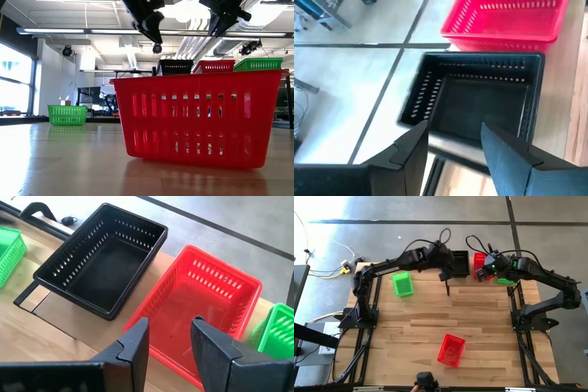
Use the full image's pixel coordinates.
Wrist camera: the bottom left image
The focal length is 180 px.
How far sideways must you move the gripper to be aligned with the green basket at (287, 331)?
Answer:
It comes to 0.174 m to the right.
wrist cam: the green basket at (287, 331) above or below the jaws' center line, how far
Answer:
A correction of 0.078 m down.
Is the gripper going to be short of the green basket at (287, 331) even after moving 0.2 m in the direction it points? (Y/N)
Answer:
N
